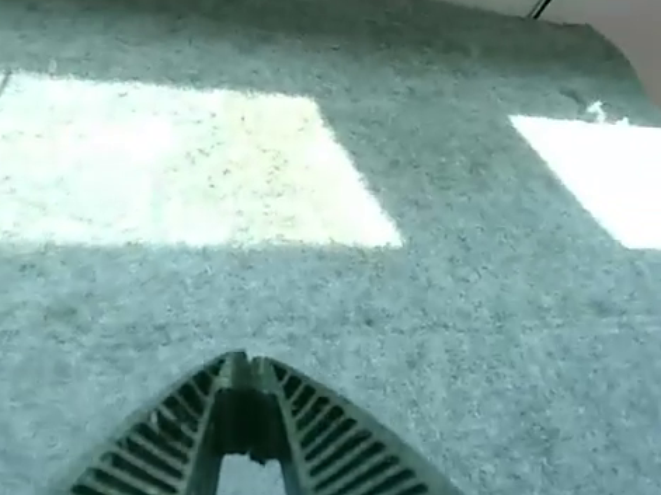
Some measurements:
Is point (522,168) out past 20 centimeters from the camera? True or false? true
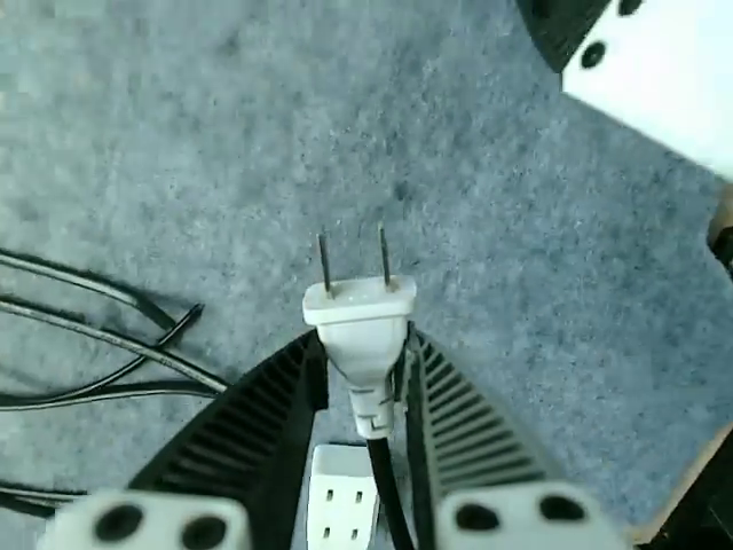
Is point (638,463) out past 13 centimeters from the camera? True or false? true
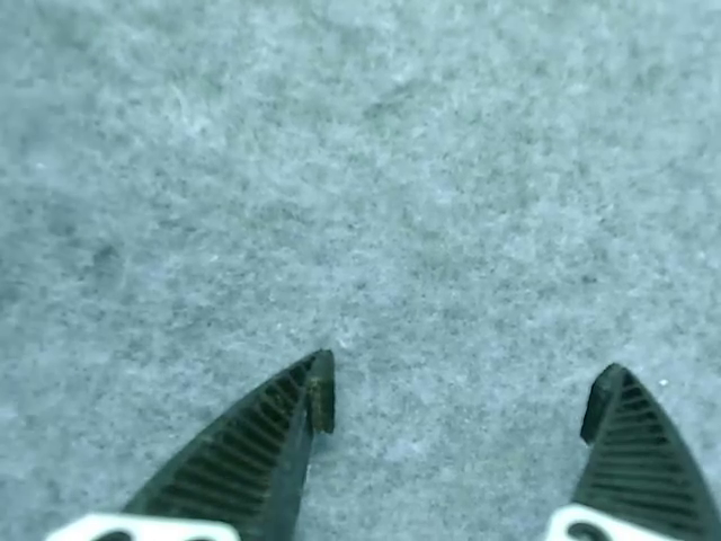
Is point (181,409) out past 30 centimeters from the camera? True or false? false
